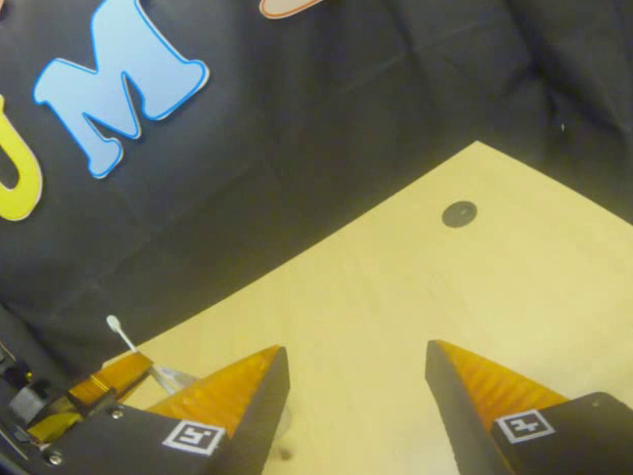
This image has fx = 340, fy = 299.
Prompt: The surface at 402,409 or the surface at 377,189: which one is farther away from the camera?
Response: The surface at 377,189

Prompt: Identify the one closer to the camera: the surface at 247,181 or the surface at 550,351.
Response: The surface at 550,351

Prompt: Distance of the surface at 523,138 from the lens?
Response: 59.5 cm

